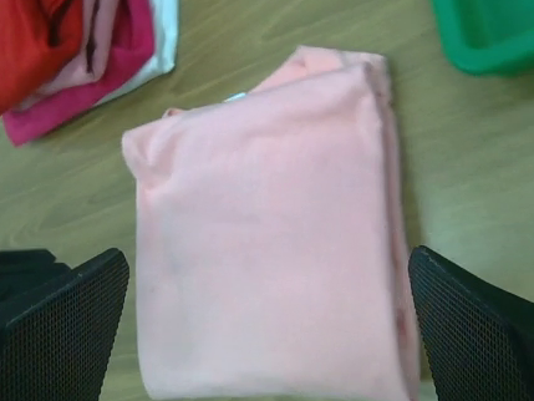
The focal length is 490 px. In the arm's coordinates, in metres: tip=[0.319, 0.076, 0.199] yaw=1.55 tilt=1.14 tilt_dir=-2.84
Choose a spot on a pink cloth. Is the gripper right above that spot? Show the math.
Pink cloth: pixel (274, 292)
Where the gripper would land: (448, 268)
Error right in the picture ≈ -0.103 m
Error up in the picture ≈ -0.014 m
Picture right, in the arm's axes = (cos(yaw), sin(yaw)) = (cos(1.55), sin(1.55)) = (0.021, 1.000)
Picture up, in the arm's axes = (-sin(yaw), cos(yaw)) = (-1.000, 0.021)
Move = error right × picture right + error up × picture up = -0.103 × (0.021, 1.000) + (-0.014) × (-1.000, 0.021) = (0.012, -0.103) m
Target = tip + move = (0.319, 0.076) + (0.012, -0.103) = (0.331, -0.027) m
Distance to move = √(0.012² + (-0.103)²) = 0.104 m
Lined up (within 0.02 m)? 0.104 ≥ 0.02, so no
